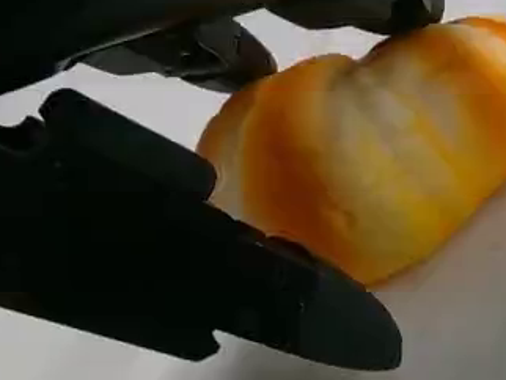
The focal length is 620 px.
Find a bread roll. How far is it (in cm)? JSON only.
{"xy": [363, 160], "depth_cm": 14.2}
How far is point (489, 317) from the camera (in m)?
0.139
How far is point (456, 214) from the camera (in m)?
0.150
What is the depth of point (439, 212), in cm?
14.7
